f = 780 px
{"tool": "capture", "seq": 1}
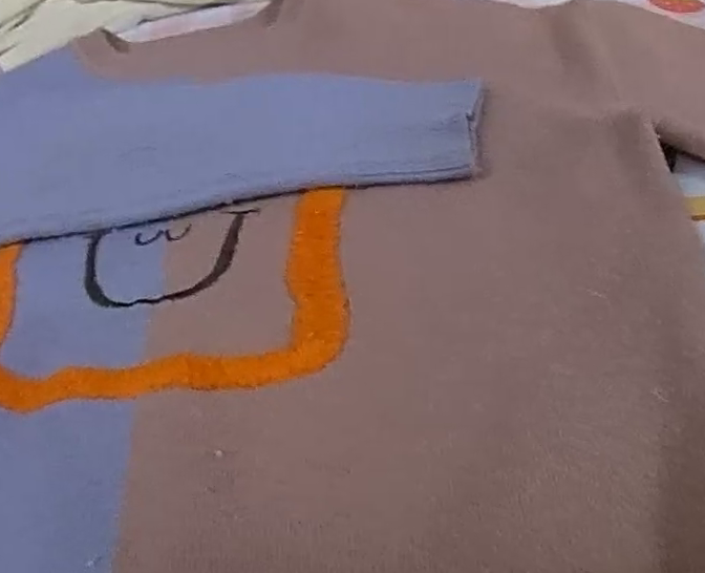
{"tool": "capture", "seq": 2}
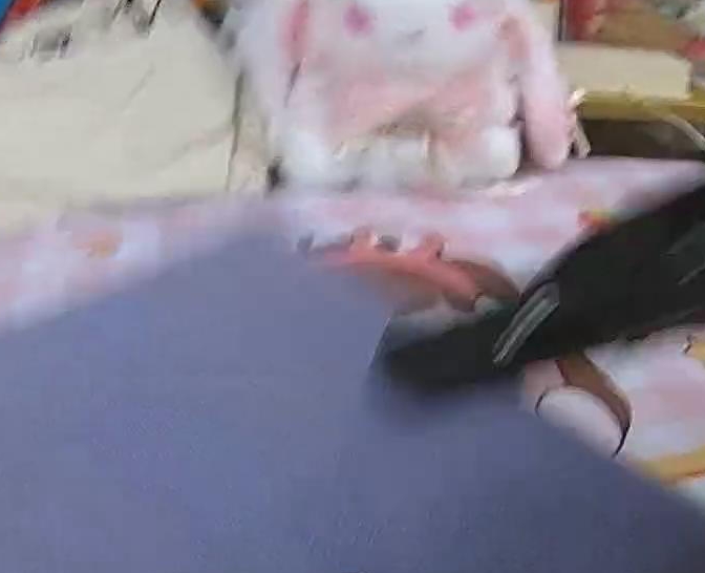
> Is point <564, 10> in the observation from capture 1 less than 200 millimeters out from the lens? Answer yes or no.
no
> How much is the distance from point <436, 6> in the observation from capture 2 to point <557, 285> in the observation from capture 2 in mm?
roughly 365 millimeters
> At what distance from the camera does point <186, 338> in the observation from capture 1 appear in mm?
roughly 245 millimeters
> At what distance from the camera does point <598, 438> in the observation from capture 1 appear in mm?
roughly 200 millimeters
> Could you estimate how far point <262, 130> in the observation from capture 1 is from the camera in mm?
roughly 329 millimeters
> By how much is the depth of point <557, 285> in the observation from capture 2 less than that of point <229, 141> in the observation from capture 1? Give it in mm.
211 millimeters
